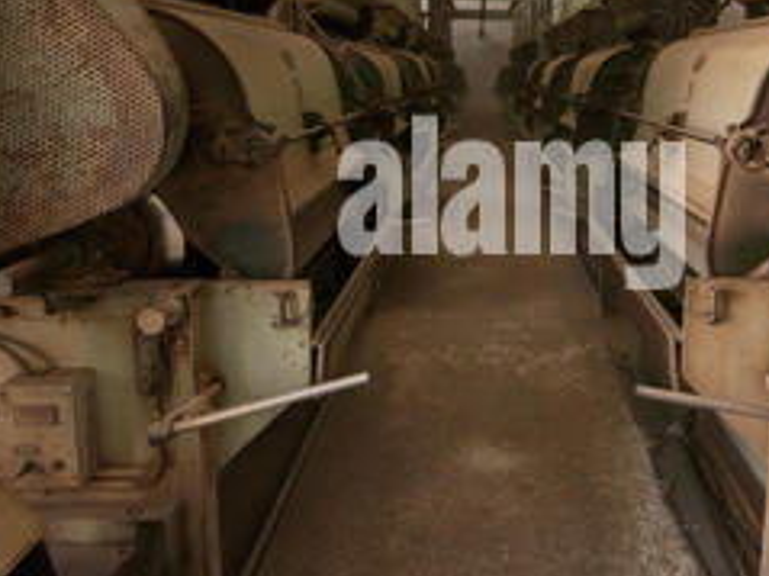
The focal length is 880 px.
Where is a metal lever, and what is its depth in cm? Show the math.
Location: (239, 413)
Edges: (149, 429), (368, 381)
Apparent size = sqrt((368 - 149)**2 + (429 - 381)**2) = 224 px
True size ~ 44.3 cm
Depth = focal length * true size / apparent size = 880 * 44.3 / 224 = 174.0 cm
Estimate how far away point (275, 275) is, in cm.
190.7
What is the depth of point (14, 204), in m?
1.520
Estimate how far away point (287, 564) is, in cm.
214.5
